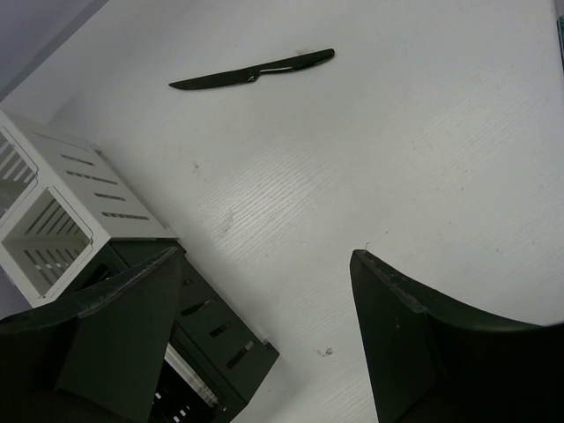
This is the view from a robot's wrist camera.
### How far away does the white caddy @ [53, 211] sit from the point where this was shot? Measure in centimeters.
I'd estimate 35.9 cm.

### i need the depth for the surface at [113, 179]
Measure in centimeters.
It's roughly 42.1 cm from the lens.

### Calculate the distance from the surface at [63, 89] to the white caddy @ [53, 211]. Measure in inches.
9.1 in or so.

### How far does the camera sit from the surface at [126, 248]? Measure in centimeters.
Roughly 32.5 cm.

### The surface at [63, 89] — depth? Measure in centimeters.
I'd say 48.9 cm.

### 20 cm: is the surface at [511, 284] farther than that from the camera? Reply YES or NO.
YES

